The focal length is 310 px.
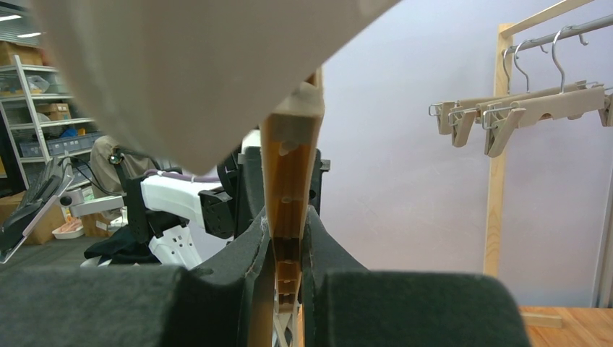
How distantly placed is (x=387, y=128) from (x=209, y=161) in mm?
664

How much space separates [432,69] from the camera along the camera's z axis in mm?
644

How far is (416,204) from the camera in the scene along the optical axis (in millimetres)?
723

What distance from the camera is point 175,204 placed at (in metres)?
0.462

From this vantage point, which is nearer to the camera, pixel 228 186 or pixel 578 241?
pixel 228 186

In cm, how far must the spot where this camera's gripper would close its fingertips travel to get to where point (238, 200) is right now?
19.9

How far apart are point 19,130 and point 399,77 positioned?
3985 mm

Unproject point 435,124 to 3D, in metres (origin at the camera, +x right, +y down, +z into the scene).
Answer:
(0.286, -0.102, 0.671)

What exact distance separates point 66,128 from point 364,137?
399.0 cm

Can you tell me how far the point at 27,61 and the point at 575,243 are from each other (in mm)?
4484

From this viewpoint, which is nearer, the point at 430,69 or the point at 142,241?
the point at 142,241

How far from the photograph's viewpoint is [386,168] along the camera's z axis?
2.342ft

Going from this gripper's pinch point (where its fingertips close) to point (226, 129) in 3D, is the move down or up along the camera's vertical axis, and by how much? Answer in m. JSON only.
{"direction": "up", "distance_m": 0.029}

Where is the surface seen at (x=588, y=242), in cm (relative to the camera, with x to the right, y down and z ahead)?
(62.9, 15.7, 68.1)

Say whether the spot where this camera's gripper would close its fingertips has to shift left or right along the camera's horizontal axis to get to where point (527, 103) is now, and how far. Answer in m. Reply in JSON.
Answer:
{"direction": "right", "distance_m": 0.267}

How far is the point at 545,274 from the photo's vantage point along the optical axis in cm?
71.2

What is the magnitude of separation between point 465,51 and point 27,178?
4095mm

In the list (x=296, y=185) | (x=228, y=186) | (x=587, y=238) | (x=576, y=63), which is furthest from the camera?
(x=587, y=238)

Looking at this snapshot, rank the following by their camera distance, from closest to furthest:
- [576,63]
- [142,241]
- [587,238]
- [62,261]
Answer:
1. [142,241]
2. [576,63]
3. [587,238]
4. [62,261]

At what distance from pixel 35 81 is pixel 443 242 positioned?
13.506ft

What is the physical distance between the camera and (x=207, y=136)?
65mm

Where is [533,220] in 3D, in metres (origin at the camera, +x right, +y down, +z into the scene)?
(0.514, 0.110, 0.687)

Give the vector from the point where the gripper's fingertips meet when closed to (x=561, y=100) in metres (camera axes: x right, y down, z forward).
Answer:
(0.307, -0.102, 0.210)

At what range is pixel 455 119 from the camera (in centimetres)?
45.5

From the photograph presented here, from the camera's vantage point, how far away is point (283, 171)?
8.7 cm

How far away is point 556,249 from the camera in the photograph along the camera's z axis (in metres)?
0.694
